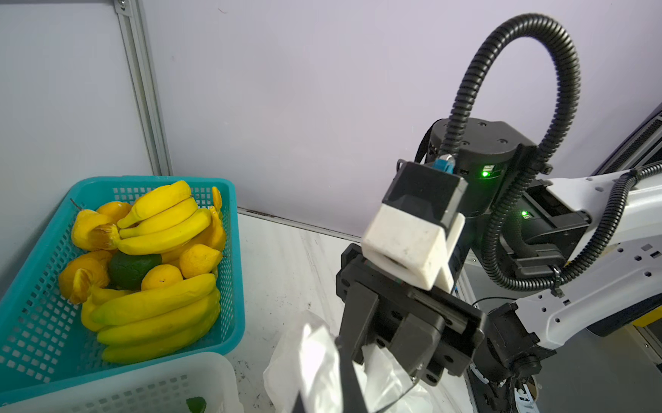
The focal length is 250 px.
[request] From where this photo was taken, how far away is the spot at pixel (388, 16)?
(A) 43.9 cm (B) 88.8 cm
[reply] (A)
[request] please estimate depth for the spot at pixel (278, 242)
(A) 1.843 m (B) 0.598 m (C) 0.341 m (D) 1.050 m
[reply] (B)
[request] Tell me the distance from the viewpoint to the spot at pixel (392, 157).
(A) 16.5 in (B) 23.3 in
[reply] (B)
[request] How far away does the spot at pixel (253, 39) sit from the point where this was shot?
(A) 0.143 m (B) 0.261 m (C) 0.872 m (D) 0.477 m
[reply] (D)
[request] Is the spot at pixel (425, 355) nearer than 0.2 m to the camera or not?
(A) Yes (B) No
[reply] (A)
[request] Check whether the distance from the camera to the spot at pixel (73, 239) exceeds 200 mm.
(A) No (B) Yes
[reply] (B)
